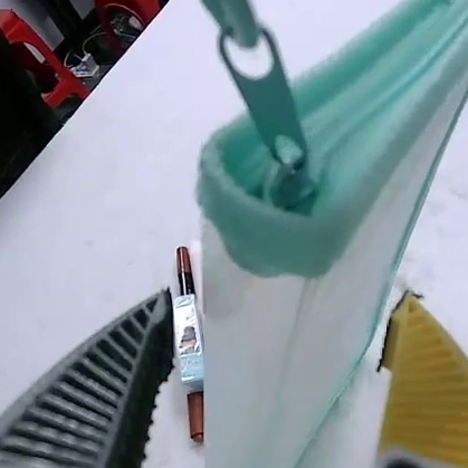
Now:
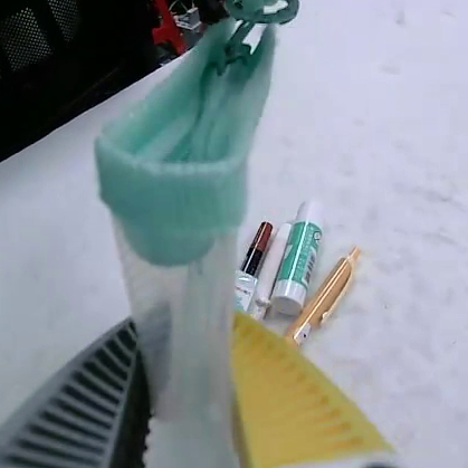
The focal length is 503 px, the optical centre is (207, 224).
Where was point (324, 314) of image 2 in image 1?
hidden
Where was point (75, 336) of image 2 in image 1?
hidden
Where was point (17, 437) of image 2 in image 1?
on the gripper
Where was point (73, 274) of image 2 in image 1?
[32, 352]
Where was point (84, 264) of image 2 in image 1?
[40, 339]
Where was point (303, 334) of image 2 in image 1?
hidden
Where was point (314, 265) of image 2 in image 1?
hidden
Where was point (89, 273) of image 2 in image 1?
[47, 345]
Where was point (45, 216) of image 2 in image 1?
out of view
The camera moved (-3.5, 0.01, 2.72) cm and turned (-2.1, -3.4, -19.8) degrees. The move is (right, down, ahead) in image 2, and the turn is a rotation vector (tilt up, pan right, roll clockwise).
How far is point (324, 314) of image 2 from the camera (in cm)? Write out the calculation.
Match in image 1: hidden, so can't triangulate
Depth by eye ≈ 30.0 cm
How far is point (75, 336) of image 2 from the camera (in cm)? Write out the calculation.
Match in image 1: hidden, so can't triangulate
Depth by eye ≈ 32.8 cm
